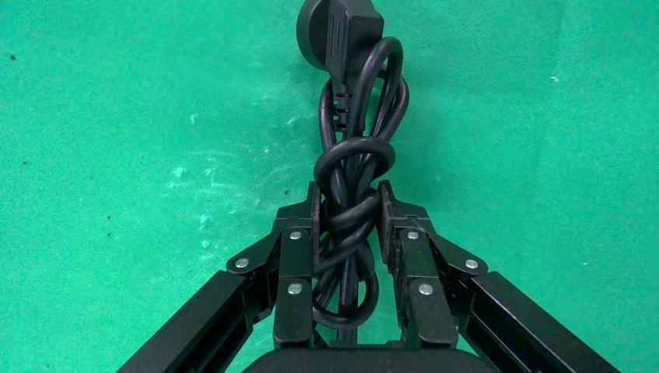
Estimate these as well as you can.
How much distance lies between the spot at x=214, y=140 and the spot at x=556, y=193, point to point in millimetres? Return JSON. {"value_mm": 176}
Guess how far the spot at x=400, y=199 is from the lens. Measure in millimetres. Return JSON. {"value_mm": 173}
Find the distance between the spot at x=515, y=263 and the camera. Measure in millimetres. Return JSON. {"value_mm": 175}
In this image, is the spot at x=283, y=186 over 88 mm away from the camera? Return JSON. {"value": true}
Is the separation between the spot at x=313, y=122 and the camera under 80 mm? Return JSON. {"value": false}
what is distance between the spot at x=283, y=186 and the spot at x=515, y=263
Measure in millimetres. Return JSON. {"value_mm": 128}
